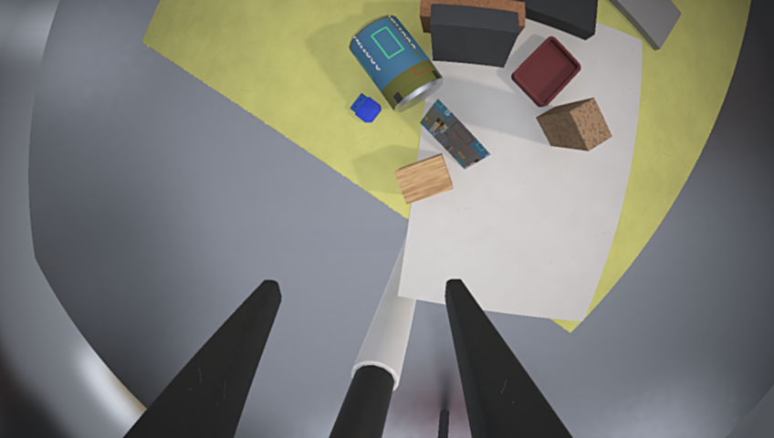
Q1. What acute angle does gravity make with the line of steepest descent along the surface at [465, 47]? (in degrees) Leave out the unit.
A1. 13

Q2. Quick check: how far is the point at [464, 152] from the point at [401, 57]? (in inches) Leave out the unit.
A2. 6

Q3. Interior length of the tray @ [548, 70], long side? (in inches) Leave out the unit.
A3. 3

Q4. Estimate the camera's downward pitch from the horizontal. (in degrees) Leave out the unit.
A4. 71

